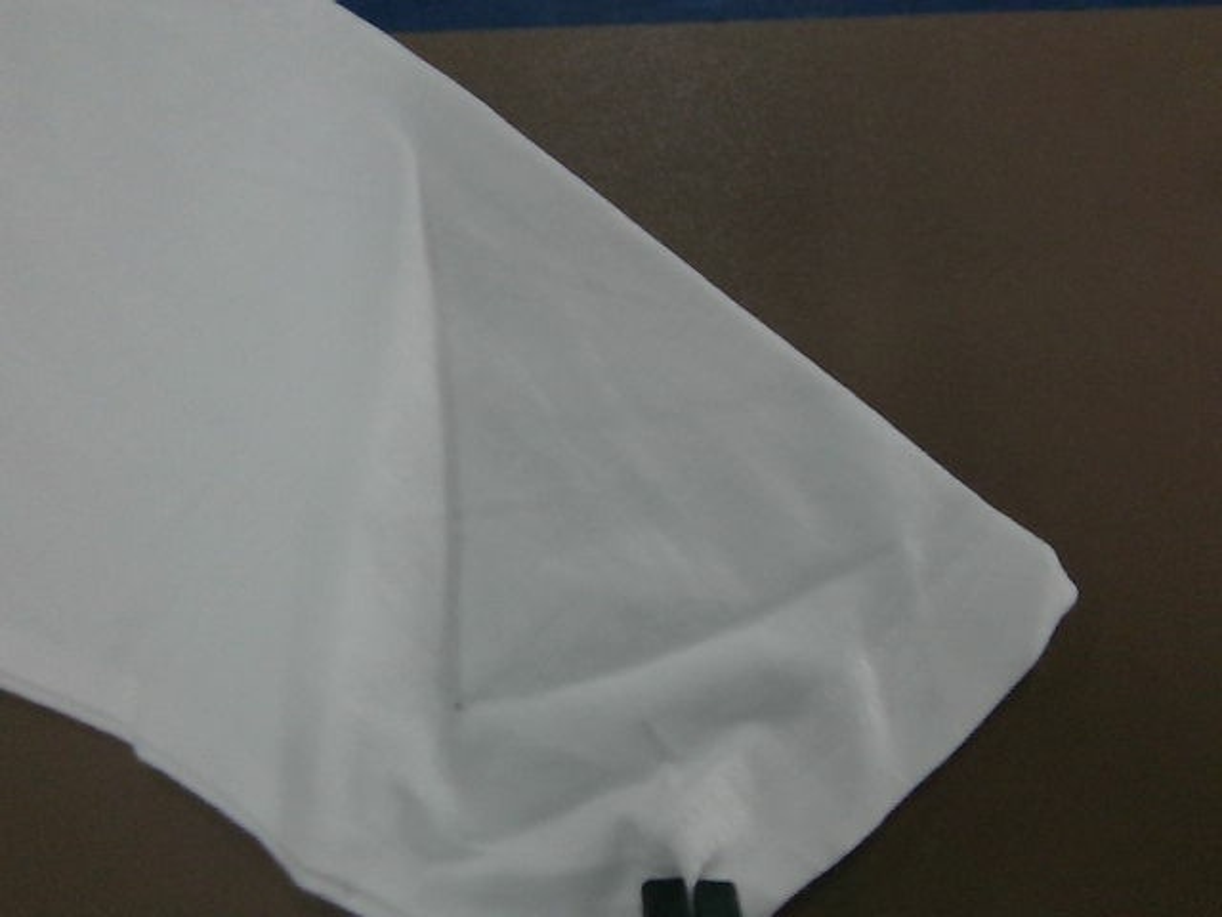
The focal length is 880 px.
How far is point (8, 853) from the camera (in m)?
0.165
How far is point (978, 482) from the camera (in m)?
0.171
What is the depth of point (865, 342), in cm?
17.6
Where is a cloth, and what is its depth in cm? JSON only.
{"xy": [440, 530], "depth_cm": 17.3}
